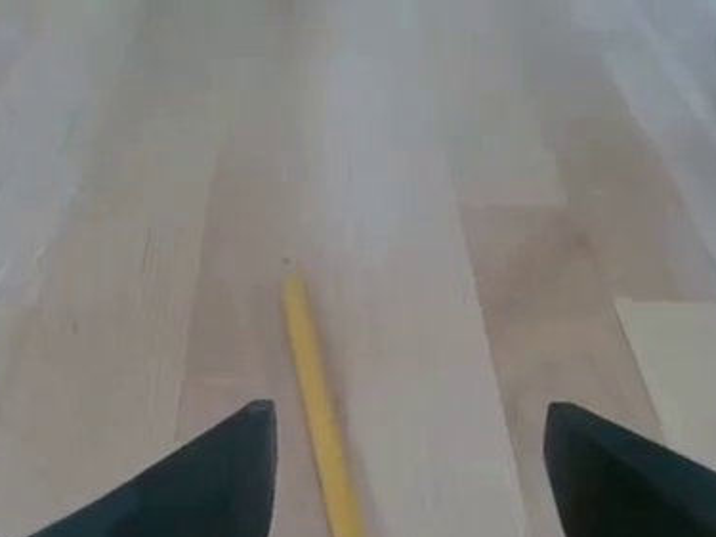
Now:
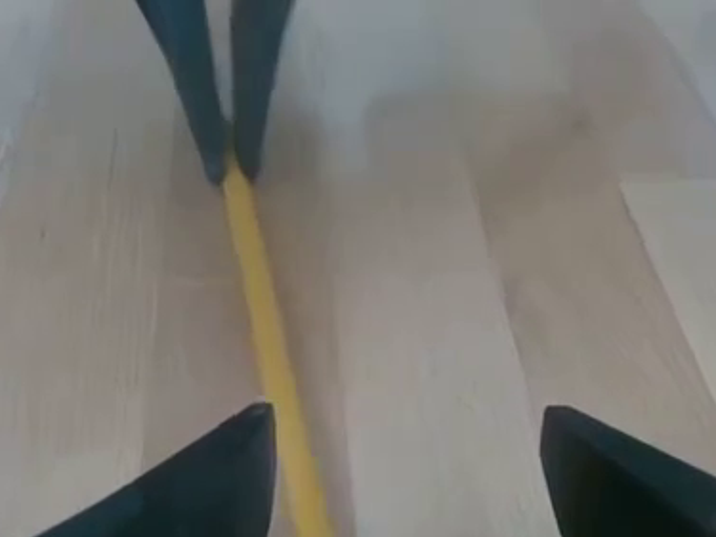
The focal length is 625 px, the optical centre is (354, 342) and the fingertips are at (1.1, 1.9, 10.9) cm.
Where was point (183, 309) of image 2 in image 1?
[205, 403]
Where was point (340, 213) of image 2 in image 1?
[353, 317]
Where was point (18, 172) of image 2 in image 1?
[55, 268]
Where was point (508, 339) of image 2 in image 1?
[506, 444]
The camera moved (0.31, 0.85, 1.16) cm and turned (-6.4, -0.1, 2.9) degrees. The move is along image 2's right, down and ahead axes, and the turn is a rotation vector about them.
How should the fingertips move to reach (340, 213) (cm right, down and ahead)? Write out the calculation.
Match in image 1: (353, 317)
Lens distortion: small
Corrected for the turn = (353, 317) rotated by (6.4, 0.1, -2.9) degrees = (351, 247)
Shift in y = 247 - 213 = 34 px
Pixels from centre = 247 - 342 = -95 px
Depth = (focal length × move down - pixels from centre × move ahead) / shift = (625 × 0.85 - (-95) × 1.16) / 34 = (531.25 - (-110.2)) / 34 = 641.45 / 34 = 18.9 cm
Right of the camera = (x - centre x) × depth / focal length = (340 - 354) × 18.9 / 625 = -0.4 cm
Down from the camera = (y - centre y) × depth / focal length = (213 - 342) × 18.9 / 625 = -3.9 cm
Offset = (right, down, depth) - fingertips = (-0.4, -3.9, 18.9) - (1.1, 1.9, 10.9) = (-1.5, -5.8, 8.0) cm
If I closed now, would that point be between the fingertips? no
